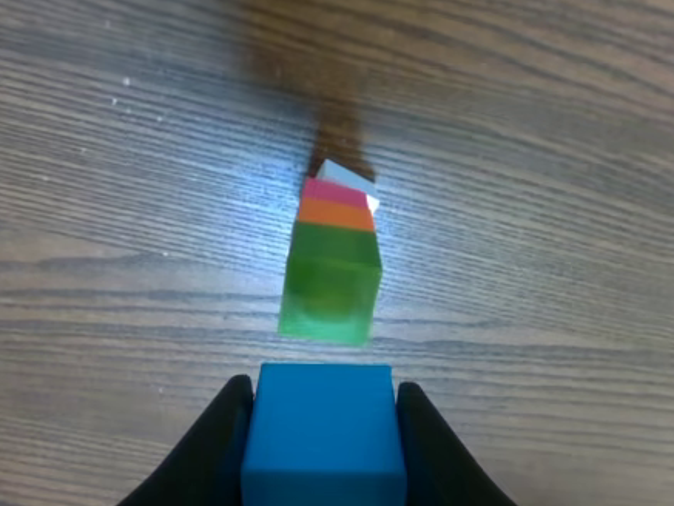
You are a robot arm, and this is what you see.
distance from the spot at pixel <463, 273> to the blue cube @ <323, 409> is roughly 0.180 m
The blue cube @ <323, 409> is at a depth of 0.085 m.
Relative to the camera, the spot at pixel <207, 28> sits at a depth of 0.207 m.
The estimated distance from the spot at pixel <31, 108> to the spot at pixel <435, 5> is 0.179 m.
The distance from the camera to the spot at pixel <435, 5> is 0.205 m.
In the real scene, the spot at pixel <207, 28> and the spot at pixel <512, 122> are separated by 0.137 m, point to point.
Between the spot at pixel <634, 491> and the spot at pixel <250, 250>, the one that lies farther from the camera is the spot at pixel <634, 491>.
Seen from the camera, the spot at pixel <512, 122> lies at a depth of 0.224 m.
